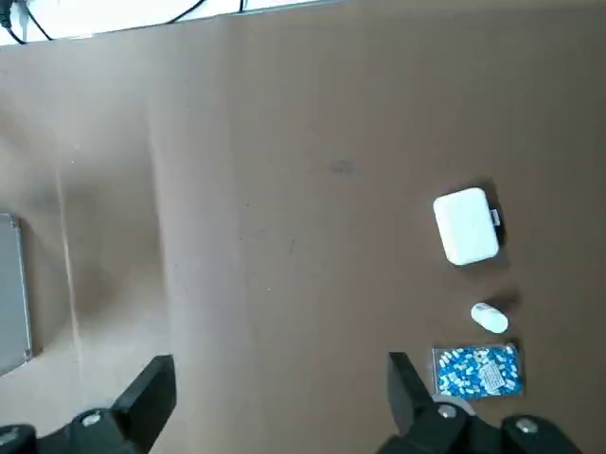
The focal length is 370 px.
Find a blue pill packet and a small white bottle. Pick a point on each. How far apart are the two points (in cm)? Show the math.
Blue pill packet: pixel (485, 371), depth ~ 57.4 cm
Small white bottle: pixel (489, 317), depth ~ 53.6 cm
Difference across the image ~ 9.6 cm
Depth difference = 57.4 - 53.6 = 3.8 cm
Straight-line distance = sqrt(difference across the image**2 + depth difference**2) = sqrt(9.6**2 + 3.8**2) = 10.3 cm
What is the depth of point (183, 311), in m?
0.602
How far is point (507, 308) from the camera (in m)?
0.581
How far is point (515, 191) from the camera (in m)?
0.574
